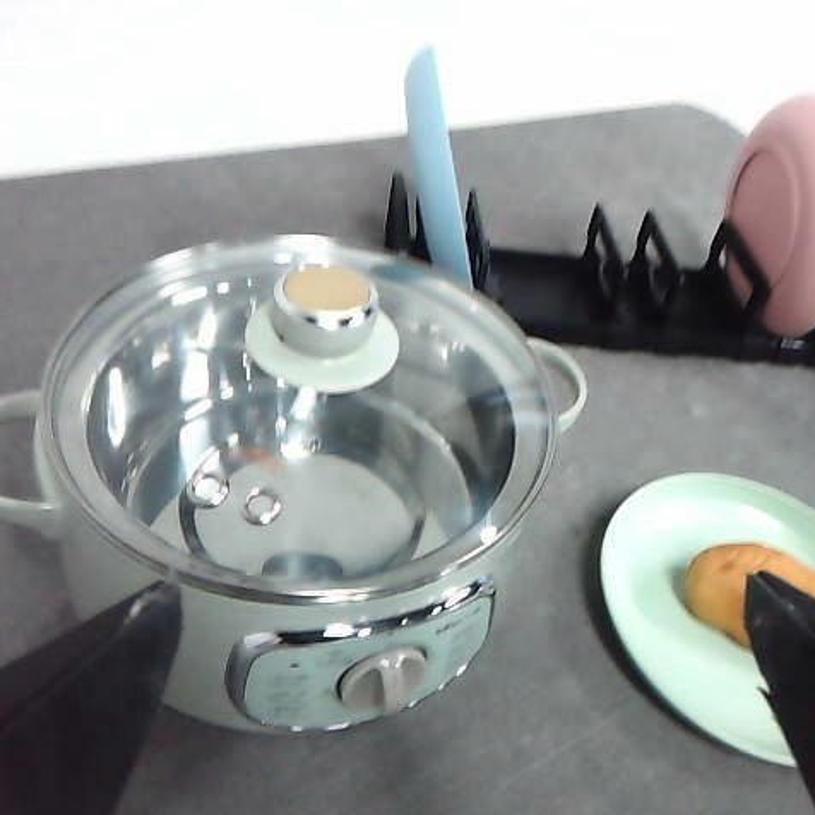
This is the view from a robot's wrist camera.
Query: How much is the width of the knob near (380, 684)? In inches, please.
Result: 1.4
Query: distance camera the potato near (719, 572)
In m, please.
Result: 0.478
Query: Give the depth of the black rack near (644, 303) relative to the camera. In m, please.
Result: 0.712
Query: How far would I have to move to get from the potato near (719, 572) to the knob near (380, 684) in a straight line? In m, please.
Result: 0.243
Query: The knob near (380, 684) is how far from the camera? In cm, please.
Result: 32.6
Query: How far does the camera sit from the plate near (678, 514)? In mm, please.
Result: 554
